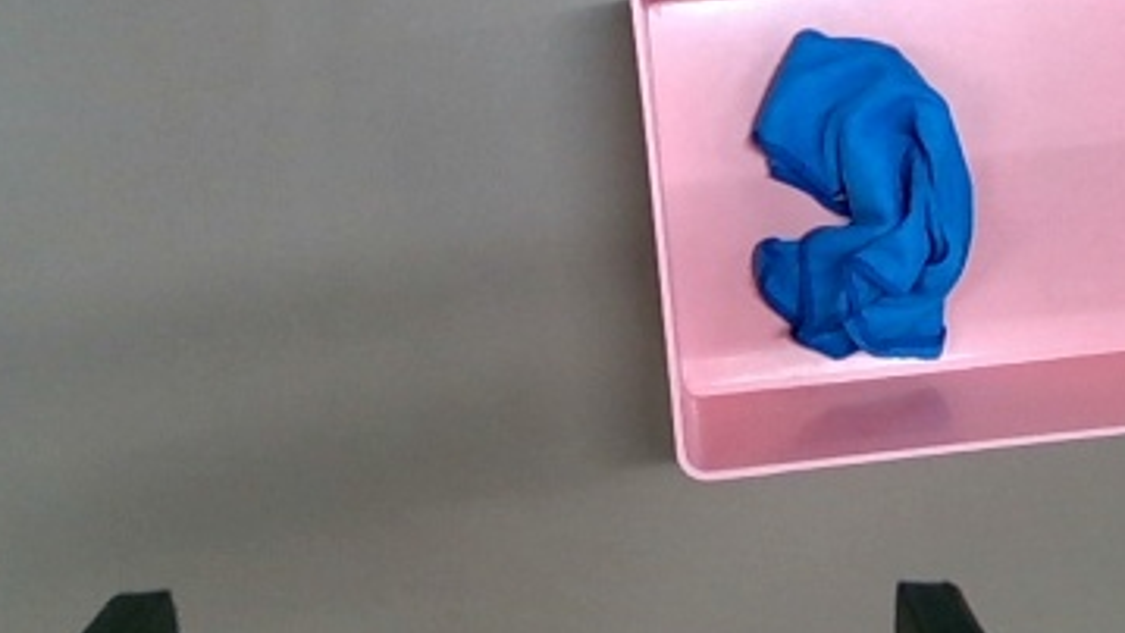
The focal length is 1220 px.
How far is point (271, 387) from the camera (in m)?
0.658
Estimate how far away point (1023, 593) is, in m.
0.675
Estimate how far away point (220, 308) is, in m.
0.653
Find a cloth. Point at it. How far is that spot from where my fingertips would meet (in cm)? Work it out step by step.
Where the fingertips would meet: at (539, 609), depth ≈ 16.4 cm
Cloth: at (850, 130), depth ≈ 60.7 cm
Ahead = object depth - fingertip depth = 60.7 - 16.4 = 44.3 cm
Right of the fingertips ≈ 12.7 cm
Down from the fingertips ≈ -7.9 cm
Distance = √(ahead² + right² + down²) = √(44.3² + 12.7² + (-7.9)²) = 46.8 cm
